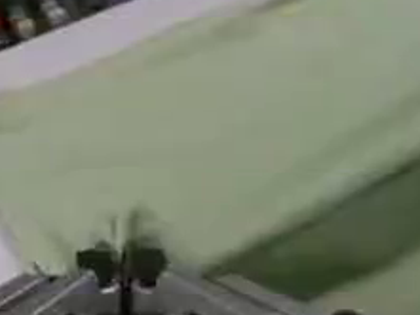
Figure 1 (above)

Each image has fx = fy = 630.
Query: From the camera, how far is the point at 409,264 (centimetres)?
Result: 26.2
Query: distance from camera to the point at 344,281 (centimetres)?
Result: 25.9
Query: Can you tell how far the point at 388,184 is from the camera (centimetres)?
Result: 29.0
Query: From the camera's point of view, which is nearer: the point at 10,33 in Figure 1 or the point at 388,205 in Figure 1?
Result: point at 388,205 in Figure 1
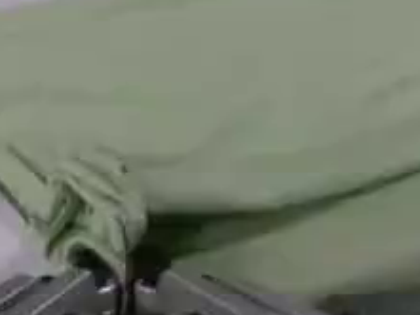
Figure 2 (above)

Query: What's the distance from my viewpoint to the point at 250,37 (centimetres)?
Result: 38.7
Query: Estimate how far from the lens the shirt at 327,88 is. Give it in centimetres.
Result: 33.8
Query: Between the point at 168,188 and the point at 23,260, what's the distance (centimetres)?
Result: 6.2
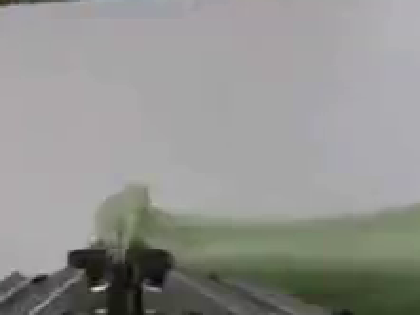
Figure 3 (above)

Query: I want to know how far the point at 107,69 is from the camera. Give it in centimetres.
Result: 48.0
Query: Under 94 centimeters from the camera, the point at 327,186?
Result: Yep
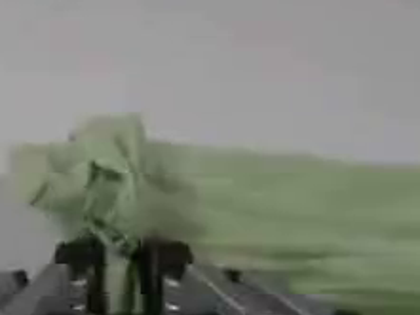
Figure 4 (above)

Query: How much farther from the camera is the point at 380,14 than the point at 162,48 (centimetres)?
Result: 12.1
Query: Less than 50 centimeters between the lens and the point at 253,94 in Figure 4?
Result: Yep
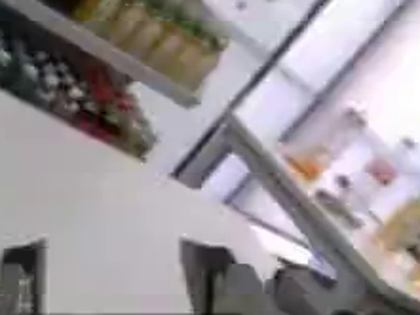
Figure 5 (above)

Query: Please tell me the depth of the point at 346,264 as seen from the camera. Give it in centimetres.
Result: 131.7
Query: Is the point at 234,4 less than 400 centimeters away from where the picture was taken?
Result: Yep
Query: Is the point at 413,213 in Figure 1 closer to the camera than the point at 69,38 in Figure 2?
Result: Yep
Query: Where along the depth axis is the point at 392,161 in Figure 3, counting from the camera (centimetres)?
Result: 42.7
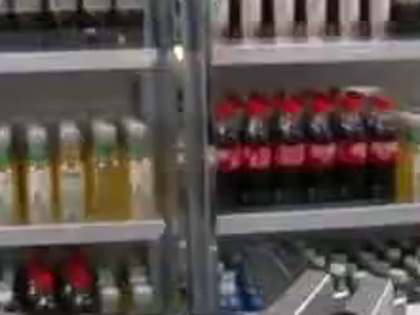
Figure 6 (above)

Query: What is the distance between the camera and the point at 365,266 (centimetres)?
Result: 158.3
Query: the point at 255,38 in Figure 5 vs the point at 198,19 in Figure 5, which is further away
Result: point at 255,38 in Figure 5
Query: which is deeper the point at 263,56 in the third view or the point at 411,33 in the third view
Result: point at 411,33 in the third view
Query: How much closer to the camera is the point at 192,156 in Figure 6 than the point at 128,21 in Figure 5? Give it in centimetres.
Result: 23.6
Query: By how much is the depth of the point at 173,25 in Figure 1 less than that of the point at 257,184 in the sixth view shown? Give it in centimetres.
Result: 93.8
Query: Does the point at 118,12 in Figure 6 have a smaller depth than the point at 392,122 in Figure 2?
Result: Nope
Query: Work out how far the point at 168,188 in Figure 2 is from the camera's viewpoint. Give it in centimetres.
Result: 24.6
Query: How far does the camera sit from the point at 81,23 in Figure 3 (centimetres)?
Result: 54.4
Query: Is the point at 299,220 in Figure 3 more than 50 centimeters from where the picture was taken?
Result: Nope
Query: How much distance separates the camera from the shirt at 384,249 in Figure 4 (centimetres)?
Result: 24.9
